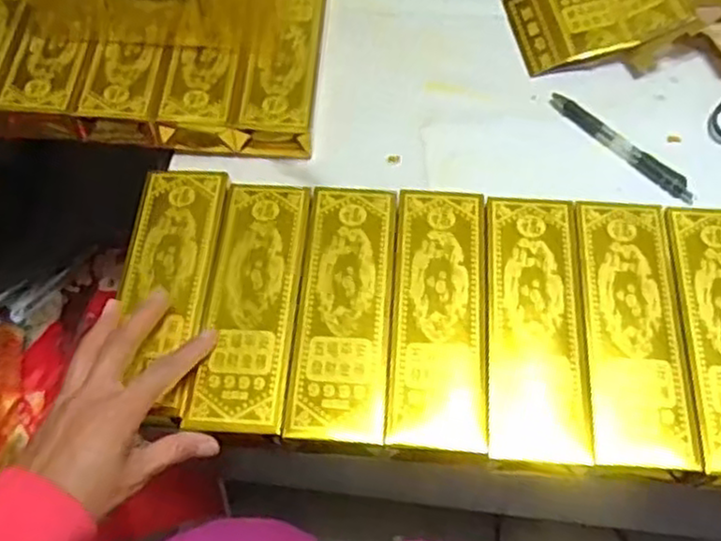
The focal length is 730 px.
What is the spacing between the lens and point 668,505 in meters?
0.812

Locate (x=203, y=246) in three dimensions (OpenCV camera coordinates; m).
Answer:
(-0.116, -0.018, 0.537)

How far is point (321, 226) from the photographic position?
1.784 ft

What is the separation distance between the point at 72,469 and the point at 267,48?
1.240ft

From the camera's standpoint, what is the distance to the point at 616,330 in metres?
0.491

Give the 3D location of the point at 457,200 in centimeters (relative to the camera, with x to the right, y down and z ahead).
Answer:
(7.3, -5.3, 54.8)

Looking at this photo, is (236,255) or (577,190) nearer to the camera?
(236,255)

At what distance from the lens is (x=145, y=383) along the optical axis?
0.454m

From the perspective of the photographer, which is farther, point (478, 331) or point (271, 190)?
point (271, 190)

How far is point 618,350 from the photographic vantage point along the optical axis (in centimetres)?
48.5

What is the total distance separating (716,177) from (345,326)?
329mm

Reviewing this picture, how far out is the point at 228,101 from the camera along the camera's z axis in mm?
595

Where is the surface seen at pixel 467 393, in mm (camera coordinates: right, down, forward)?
(71, 81, 481)

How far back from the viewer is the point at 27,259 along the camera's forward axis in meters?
1.060

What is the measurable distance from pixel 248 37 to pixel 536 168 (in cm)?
26.8

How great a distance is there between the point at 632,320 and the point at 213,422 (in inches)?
11.40

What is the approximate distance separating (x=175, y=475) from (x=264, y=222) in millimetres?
316

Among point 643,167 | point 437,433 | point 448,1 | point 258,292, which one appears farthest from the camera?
point 448,1

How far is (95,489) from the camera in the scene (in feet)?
1.383

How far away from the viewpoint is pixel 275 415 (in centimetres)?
47.6

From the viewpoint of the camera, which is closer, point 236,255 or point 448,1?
point 236,255

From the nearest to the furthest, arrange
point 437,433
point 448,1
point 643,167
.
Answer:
point 437,433 < point 643,167 < point 448,1

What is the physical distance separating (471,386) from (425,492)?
368 millimetres
